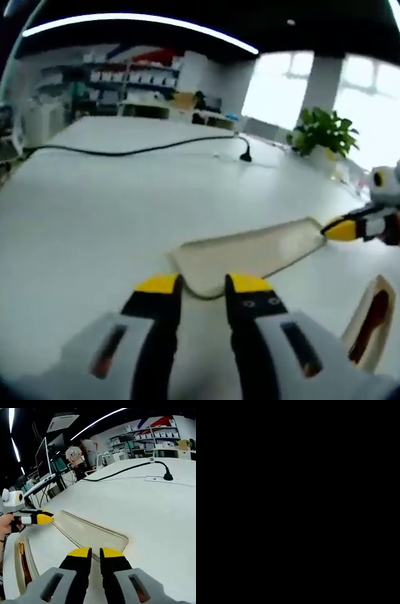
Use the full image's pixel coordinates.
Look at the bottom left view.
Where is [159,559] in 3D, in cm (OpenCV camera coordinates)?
(7.8, 6.6, 7.8)

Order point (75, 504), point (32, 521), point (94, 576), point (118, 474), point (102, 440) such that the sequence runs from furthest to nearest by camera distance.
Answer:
point (102, 440) → point (118, 474) → point (75, 504) → point (32, 521) → point (94, 576)

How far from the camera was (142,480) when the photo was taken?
0.275 m

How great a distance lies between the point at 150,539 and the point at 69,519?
0.192m

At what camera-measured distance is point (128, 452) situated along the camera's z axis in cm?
337.9

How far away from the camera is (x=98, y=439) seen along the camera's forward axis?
14.446 feet

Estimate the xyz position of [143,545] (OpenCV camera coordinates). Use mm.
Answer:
(63, 55, 105)

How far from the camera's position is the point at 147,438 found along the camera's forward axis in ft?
9.355

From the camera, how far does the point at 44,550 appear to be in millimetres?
152

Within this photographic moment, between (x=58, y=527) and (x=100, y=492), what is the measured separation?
174 millimetres

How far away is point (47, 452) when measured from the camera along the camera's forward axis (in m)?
0.360

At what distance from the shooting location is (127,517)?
0.163 metres

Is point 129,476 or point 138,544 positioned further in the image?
point 129,476

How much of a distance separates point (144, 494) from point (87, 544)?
174 mm

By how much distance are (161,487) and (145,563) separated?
0.204 meters

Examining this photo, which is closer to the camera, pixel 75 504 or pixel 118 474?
pixel 75 504

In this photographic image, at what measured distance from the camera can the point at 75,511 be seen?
25.3 centimetres
